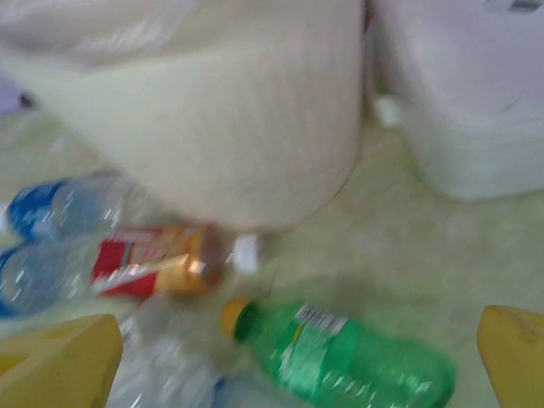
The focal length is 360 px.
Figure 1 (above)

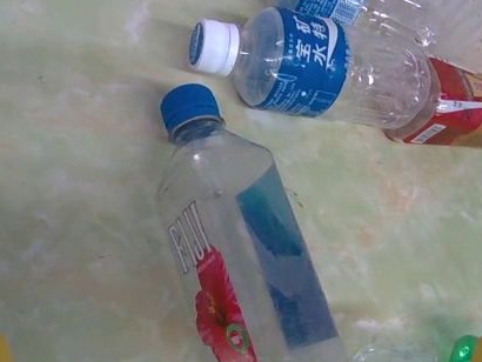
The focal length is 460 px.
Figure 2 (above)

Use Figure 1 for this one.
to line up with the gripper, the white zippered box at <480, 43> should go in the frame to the left.
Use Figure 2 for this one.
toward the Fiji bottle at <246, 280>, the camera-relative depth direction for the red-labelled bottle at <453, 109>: closer
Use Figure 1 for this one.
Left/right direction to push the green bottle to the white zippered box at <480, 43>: right.
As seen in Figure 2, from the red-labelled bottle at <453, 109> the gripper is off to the left.
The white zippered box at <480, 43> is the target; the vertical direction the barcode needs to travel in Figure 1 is up.
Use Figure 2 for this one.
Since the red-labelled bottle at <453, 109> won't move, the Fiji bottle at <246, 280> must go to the right in the image to meet it.
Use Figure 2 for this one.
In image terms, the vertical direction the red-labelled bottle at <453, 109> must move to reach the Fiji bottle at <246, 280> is down.
